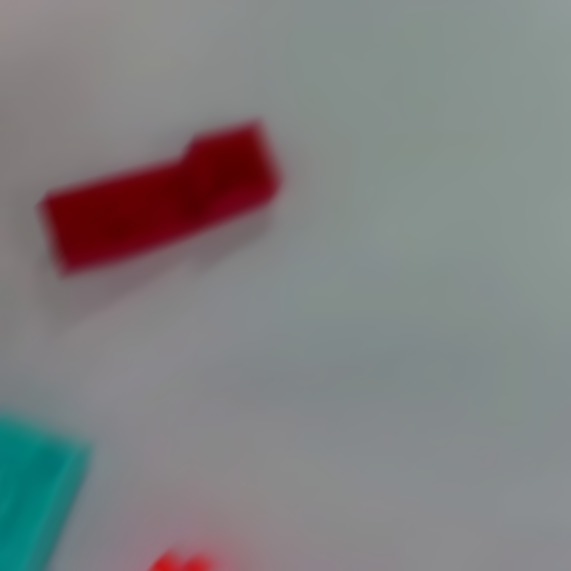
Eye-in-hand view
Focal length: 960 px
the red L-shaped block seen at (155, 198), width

about 1.7 cm

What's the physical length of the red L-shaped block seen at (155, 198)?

about 4.9 cm

